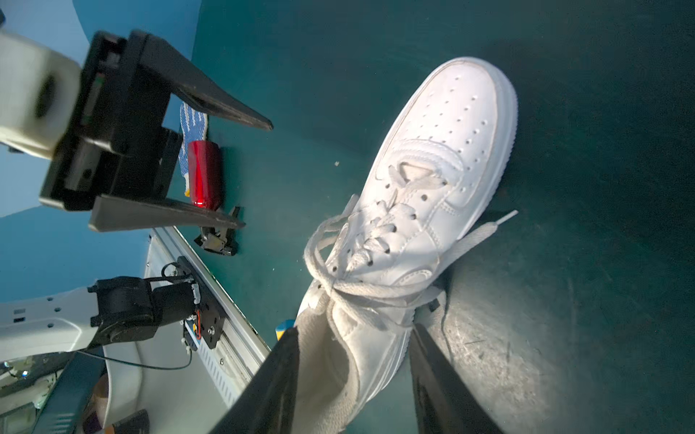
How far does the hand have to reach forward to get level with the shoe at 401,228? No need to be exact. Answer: 7 cm
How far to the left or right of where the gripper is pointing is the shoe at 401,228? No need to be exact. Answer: right 3 cm
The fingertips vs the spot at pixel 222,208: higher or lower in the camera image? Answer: lower
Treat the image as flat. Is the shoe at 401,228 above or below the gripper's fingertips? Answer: above
